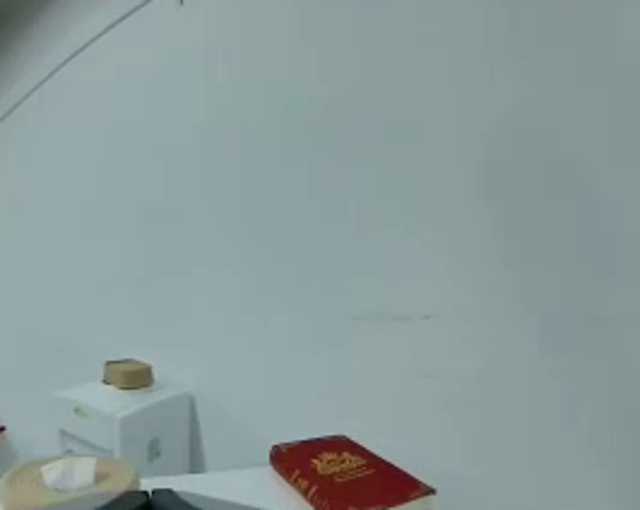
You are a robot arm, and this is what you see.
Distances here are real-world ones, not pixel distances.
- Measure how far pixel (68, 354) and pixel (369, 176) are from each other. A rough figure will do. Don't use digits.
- one hundred twenty-six centimetres
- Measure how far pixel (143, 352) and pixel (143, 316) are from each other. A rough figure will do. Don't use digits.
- twelve centimetres
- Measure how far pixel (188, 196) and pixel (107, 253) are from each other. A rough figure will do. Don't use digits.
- forty centimetres
